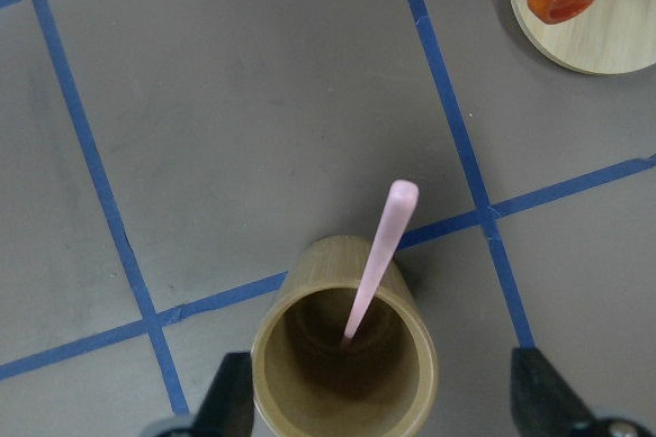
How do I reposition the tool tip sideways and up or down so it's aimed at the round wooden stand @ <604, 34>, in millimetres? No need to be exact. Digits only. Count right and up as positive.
+154, +135
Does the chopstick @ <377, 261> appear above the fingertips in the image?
yes
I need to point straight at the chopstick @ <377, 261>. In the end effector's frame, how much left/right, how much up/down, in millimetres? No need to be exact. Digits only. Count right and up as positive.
+1, +29
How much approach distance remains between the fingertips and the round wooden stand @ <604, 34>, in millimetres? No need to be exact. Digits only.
180
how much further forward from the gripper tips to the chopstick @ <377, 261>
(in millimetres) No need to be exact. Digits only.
25
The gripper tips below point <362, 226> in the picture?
yes
